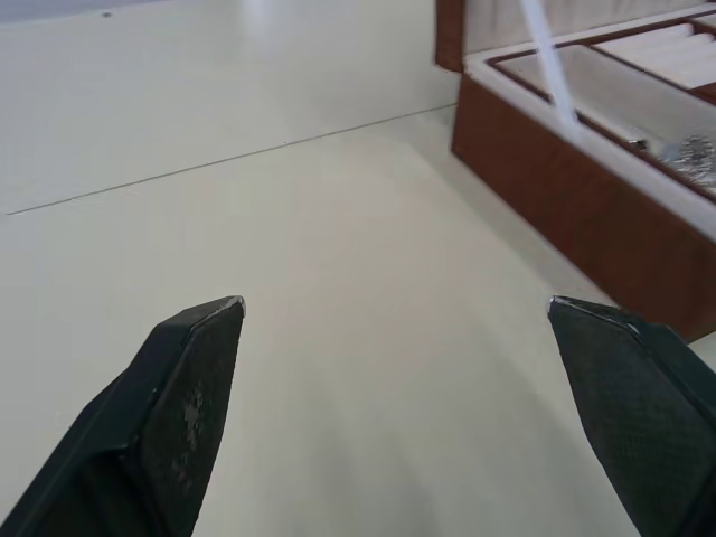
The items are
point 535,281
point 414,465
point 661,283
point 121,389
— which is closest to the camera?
point 121,389

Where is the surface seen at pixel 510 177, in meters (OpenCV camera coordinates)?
(0.080, -0.045, 0.235)

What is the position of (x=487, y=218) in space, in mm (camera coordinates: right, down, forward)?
(69, -23, 237)

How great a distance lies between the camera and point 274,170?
0.273m

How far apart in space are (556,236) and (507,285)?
3.9 cm

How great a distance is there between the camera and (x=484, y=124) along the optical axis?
9.53 inches

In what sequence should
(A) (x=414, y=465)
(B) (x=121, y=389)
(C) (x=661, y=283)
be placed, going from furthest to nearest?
(C) (x=661, y=283), (A) (x=414, y=465), (B) (x=121, y=389)

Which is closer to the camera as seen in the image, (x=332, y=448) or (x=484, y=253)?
(x=332, y=448)

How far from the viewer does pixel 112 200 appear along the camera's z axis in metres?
0.255

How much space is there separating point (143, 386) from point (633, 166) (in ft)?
0.599

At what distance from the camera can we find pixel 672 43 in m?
0.262

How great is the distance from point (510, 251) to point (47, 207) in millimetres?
255

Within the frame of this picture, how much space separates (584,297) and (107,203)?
25.4cm

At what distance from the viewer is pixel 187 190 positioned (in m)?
0.259

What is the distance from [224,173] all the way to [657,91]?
23.7 cm

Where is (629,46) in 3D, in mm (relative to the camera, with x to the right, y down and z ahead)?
(157, -125, 257)

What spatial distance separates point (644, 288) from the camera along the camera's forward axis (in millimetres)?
177

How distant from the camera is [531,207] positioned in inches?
8.91

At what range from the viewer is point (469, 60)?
0.820 feet

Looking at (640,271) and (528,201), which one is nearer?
(640,271)

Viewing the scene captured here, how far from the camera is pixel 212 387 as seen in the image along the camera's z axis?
0.079 m

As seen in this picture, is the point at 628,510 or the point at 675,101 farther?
the point at 675,101
